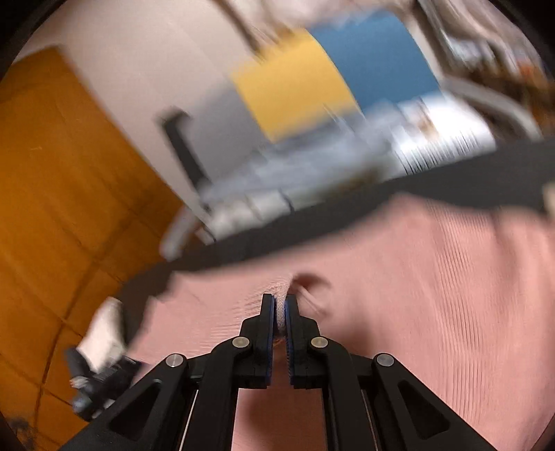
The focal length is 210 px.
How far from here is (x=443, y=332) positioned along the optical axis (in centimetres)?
9.0

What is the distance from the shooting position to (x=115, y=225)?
1.04 meters

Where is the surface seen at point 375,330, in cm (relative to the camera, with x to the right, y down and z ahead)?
(6.2, 5.5, 11.7)

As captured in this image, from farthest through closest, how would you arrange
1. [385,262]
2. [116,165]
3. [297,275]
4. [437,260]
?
1. [116,165]
2. [297,275]
3. [385,262]
4. [437,260]

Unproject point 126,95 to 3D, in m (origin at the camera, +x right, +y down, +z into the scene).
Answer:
(-0.836, -0.812, 0.732)

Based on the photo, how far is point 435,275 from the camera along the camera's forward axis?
0.11 m

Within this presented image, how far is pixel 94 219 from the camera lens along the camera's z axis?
0.91 metres

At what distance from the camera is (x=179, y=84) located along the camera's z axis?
2.029 ft

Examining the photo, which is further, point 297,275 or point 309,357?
point 297,275

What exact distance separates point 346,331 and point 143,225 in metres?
1.44

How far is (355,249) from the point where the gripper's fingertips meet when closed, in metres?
0.08

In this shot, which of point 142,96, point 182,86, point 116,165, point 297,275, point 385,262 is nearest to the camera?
point 385,262

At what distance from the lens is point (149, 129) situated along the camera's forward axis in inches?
30.54

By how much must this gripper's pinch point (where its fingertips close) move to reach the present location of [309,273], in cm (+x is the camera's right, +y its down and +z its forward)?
(2.6, -1.1, 4.5)

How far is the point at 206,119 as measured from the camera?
2.369ft

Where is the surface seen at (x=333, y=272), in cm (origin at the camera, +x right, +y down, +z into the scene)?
(4.4, 2.3, 16.4)

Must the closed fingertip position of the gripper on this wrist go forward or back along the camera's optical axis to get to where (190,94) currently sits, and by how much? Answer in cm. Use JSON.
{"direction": "forward", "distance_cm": 51.8}

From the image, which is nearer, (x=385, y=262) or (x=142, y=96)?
(x=385, y=262)

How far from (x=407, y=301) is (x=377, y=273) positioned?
0.107 feet

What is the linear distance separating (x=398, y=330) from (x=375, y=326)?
1.6 cm

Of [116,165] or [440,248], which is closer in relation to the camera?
[440,248]

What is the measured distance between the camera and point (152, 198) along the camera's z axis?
3.851ft

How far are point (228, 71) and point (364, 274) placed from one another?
0.82 metres

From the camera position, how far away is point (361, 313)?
130mm

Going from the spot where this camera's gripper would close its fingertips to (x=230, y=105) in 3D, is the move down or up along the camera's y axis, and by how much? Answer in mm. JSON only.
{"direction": "up", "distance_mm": 560}

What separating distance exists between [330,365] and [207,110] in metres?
0.90

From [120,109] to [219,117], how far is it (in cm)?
72.2
